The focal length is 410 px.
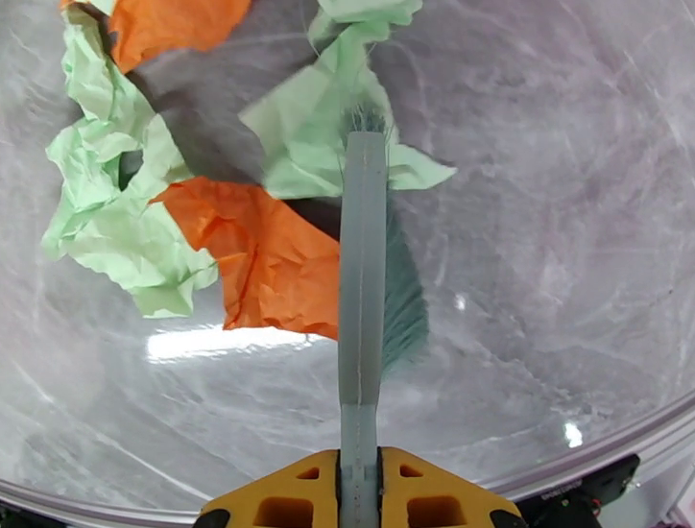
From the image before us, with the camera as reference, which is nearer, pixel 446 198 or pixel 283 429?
pixel 446 198

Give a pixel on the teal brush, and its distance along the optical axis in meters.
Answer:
(363,257), 0.081 meters

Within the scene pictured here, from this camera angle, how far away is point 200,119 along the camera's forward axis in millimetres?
167

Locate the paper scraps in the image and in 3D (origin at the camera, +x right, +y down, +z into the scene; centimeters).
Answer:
(276, 268), at (-3.2, 0.2, 18.1)

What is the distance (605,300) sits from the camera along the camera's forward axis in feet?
0.709

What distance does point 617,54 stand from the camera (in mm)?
165

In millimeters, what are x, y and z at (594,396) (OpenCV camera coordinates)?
(182, 98, 245)

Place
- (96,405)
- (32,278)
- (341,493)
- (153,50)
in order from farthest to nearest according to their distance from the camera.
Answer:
(96,405) → (32,278) → (153,50) → (341,493)

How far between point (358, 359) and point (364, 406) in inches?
0.40

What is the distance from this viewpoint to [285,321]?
0.192 m

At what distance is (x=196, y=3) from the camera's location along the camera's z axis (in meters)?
0.139

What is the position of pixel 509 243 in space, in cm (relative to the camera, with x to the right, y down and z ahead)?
(8.3, -1.1, 19.8)

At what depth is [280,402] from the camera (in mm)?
221

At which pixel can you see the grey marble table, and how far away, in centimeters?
(556, 210), 19.4 centimeters

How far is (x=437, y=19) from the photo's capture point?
0.519ft

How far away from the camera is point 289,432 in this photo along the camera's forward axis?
9.02 inches

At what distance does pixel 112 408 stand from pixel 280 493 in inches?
8.25

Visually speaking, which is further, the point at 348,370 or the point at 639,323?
the point at 639,323

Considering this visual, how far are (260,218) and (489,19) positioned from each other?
145 millimetres

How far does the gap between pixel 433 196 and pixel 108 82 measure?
167mm
